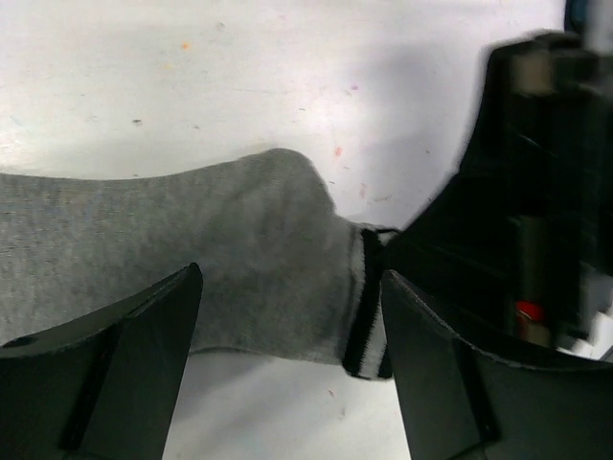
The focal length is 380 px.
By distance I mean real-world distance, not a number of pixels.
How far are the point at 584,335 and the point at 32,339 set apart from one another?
0.145 m

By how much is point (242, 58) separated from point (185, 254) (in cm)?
10.0

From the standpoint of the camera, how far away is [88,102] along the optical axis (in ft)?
0.496

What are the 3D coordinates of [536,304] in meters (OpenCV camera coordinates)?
(0.074, 0.023, 0.118)

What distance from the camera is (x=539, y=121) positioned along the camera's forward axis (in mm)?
106

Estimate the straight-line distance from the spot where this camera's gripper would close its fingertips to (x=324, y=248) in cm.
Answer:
5.8

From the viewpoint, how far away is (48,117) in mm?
144

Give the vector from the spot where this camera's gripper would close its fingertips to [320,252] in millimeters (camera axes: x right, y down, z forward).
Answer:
(14, -7, 54)

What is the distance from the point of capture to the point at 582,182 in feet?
0.318

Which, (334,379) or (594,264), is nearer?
(594,264)

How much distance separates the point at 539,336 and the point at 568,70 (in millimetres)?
79

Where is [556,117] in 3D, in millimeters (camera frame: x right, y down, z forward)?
(66, -30, 97)

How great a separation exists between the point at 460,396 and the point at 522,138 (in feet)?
0.259

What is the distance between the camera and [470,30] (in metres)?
0.277

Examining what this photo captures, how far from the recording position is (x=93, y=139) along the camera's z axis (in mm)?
151

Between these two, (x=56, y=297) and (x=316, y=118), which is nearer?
(x=56, y=297)

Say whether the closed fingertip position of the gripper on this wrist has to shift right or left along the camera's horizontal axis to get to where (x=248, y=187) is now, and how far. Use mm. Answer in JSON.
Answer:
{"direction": "left", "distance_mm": 22}

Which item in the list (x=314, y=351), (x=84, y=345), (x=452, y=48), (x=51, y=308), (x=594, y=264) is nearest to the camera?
(x=84, y=345)

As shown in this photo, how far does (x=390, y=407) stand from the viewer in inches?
8.85

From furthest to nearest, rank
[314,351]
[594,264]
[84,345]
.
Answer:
[314,351]
[594,264]
[84,345]

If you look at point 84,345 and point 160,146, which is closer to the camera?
point 84,345

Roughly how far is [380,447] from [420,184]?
0.535ft

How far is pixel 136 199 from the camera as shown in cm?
15.9

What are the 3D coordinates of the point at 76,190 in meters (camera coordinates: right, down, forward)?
(-0.091, -0.017, 0.148)

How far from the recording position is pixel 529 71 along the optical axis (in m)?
0.098

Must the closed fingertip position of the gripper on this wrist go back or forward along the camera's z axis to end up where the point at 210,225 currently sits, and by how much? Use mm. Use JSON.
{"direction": "forward", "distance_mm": 25}

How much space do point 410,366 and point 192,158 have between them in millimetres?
126
